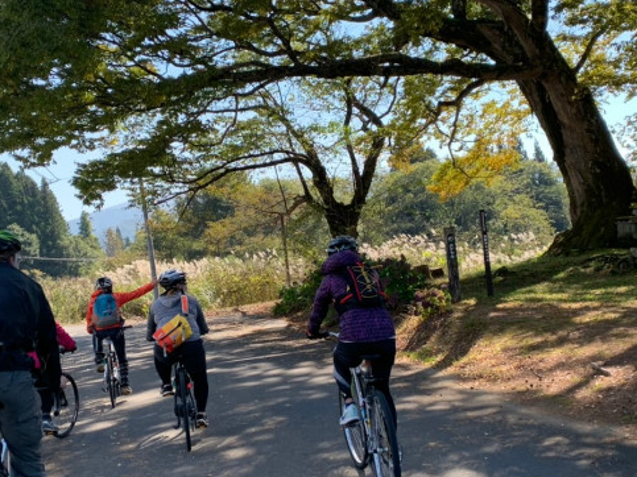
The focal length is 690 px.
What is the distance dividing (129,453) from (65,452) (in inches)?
35.4

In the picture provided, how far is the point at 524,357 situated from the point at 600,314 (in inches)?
77.3

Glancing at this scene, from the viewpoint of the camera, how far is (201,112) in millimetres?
13523

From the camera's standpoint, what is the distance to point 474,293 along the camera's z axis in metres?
13.7

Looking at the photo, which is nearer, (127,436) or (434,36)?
(127,436)

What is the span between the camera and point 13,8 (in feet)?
34.4

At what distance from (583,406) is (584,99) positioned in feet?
43.3

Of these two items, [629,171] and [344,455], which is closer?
[344,455]

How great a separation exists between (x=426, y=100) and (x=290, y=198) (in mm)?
4837

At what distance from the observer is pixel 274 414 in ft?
24.6

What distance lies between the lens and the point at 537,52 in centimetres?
1647

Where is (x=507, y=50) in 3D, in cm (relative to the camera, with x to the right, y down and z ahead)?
(454, -451, 1680)

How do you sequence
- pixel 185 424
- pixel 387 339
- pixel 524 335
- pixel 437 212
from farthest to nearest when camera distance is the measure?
pixel 437 212, pixel 524 335, pixel 185 424, pixel 387 339

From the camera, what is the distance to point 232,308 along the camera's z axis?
939 inches

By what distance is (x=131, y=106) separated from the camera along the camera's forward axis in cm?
1306

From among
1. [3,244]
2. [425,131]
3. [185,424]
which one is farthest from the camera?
[425,131]

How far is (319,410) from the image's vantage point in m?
7.45

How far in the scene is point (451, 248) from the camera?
12.0 m

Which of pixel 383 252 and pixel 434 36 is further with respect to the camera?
pixel 383 252

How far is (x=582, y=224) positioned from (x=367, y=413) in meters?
14.4

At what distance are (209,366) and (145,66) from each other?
18.8 ft

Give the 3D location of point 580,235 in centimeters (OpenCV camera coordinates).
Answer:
(672, -8, 1761)

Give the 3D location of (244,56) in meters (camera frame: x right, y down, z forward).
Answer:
(-1.60, -3.96, 15.32)
